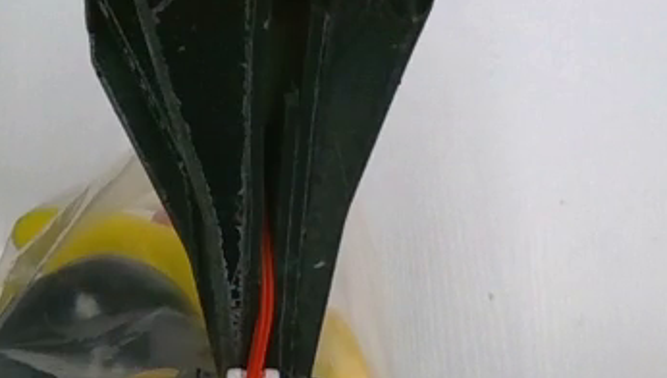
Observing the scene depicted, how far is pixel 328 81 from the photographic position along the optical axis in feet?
0.42

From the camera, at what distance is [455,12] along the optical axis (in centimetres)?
49.4

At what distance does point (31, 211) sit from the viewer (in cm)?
39.8

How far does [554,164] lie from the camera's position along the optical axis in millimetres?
469

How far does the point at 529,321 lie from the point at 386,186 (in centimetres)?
10.1

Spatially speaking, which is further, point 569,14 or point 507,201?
point 569,14

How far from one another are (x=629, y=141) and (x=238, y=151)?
39.9 cm

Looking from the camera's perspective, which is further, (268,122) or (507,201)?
(507,201)

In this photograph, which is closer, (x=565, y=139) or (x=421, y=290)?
(x=421, y=290)

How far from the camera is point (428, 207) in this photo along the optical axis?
1.458ft

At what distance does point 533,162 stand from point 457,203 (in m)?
0.05

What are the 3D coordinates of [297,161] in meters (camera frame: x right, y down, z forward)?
(-0.006, -0.004, 0.134)

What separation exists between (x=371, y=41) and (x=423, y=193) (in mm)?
322

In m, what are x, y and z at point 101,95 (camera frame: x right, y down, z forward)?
(-0.120, -0.048, 0.429)

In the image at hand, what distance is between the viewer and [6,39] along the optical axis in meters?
0.43

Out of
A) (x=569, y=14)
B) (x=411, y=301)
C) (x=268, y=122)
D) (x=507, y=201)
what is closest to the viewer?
(x=268, y=122)

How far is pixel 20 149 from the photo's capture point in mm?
409

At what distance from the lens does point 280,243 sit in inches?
5.49

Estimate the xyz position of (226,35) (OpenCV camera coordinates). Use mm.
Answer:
(-15, -22, 121)

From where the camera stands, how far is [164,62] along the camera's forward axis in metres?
0.12

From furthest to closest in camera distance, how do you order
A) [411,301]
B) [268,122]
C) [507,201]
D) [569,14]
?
[569,14] → [507,201] → [411,301] → [268,122]

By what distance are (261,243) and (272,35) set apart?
0.110 ft

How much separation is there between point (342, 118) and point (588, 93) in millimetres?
389
